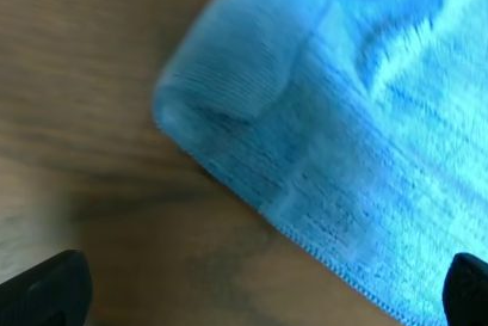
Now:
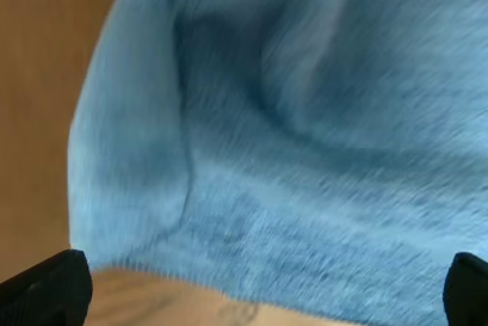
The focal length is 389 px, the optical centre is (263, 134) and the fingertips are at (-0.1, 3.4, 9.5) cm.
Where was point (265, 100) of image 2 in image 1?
[363, 67]
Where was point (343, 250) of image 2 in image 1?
[364, 214]
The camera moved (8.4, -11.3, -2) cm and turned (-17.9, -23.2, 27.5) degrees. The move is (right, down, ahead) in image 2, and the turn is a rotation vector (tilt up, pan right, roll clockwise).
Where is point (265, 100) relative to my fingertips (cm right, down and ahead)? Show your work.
In image 1: (363, 67)
Lens distortion: small
Without the rotation = (363, 67) rotated by (17.9, 23.2, -27.5) degrees = (489, -200)
Disparity in y = -200 - 100 = -300 px
Pixels from centre = -200 - 134 = -334 px
Depth = (focal length * move down - pixels from centre * move ahead) / disparity = (389 * (-11.3) - (-334) * (-2)) / (-300) = (-4395.7 - 668) / (-300) = -5063.7 / (-300) = 16.9 cm
Right of the camera = (x - centre x) * depth / focal length = (265 - 263) * 16.9 / 389 = 0.1 cm
Down from the camera = (y - centre y) * depth / focal length = (100 - 134) * 16.9 / 389 = -1.5 cm
Offset = (right, down, depth) - fingertips = (0.1, -1.5, 16.9) - (-0.1, 3.4, 9.5) = (0.2, -4.9, 7.4) cm
If I closed now, would that point be between the fingertips? no
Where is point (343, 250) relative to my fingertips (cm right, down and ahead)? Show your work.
In image 1: (364, 214)
Lens distortion: small
Without the rotation = (364, 214) rotated by (17.9, 23.2, -27.5) degrees = (562, -15)
Disparity in y = -15 - 250 = -265 px
Pixels from centre = -15 - 134 = -149 px
Depth = (focal length * move down - pixels from centre * move ahead) / disparity = (389 * (-11.3) - (-149) * (-2)) / (-265) = (-4395.7 - 298) / (-265) = -4693.7 / (-265) = 17.7 cm
Right of the camera = (x - centre x) * depth / focal length = (343 - 263) * 17.7 / 389 = 3.6 cm
Down from the camera = (y - centre y) * depth / focal length = (250 - 134) * 17.7 / 389 = 5.3 cm
Offset = (right, down, depth) - fingertips = (3.6, 5.3, 17.7) - (-0.1, 3.4, 9.5) = (3.7, 1.9, 8.2) cm
If I closed now, would that point be between the fingertips? no
